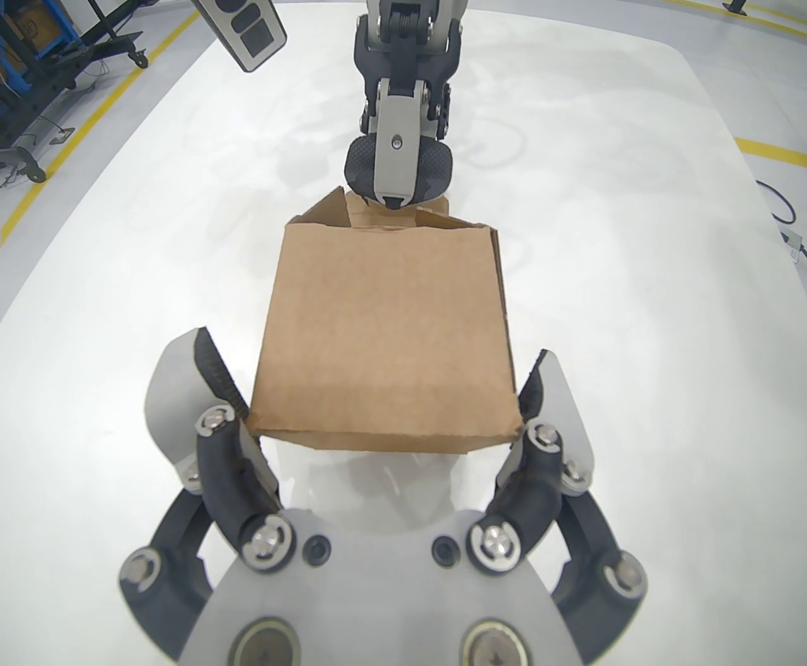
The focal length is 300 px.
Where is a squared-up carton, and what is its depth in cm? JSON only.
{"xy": [384, 328], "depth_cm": 10.0}
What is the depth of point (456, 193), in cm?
23.4
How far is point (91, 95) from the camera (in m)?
1.559
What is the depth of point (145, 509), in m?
0.150
